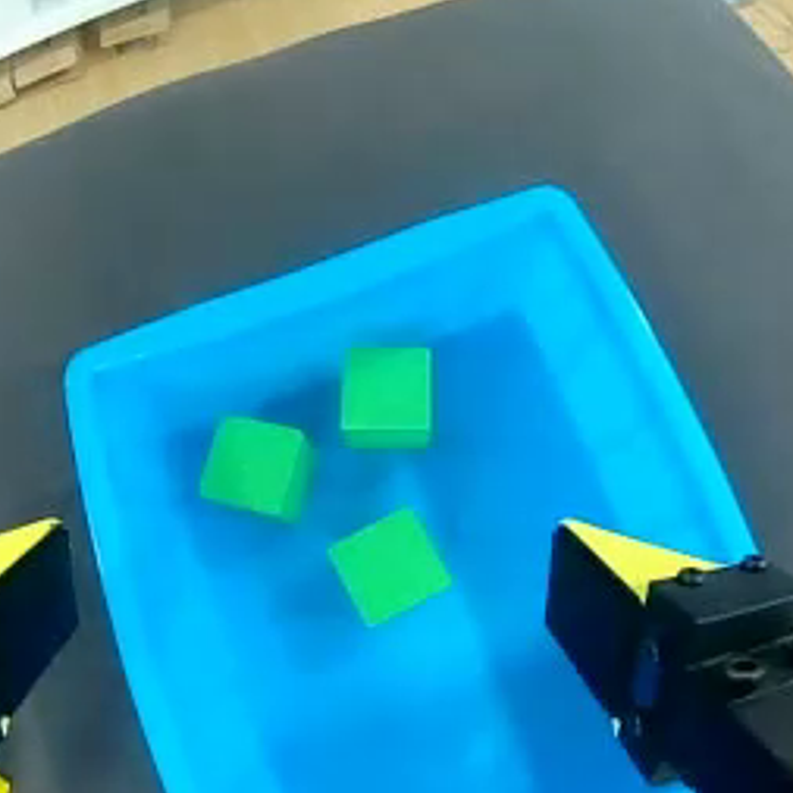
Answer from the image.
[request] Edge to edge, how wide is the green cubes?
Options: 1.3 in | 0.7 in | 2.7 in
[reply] 1.3 in
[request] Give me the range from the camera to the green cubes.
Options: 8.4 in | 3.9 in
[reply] 8.4 in
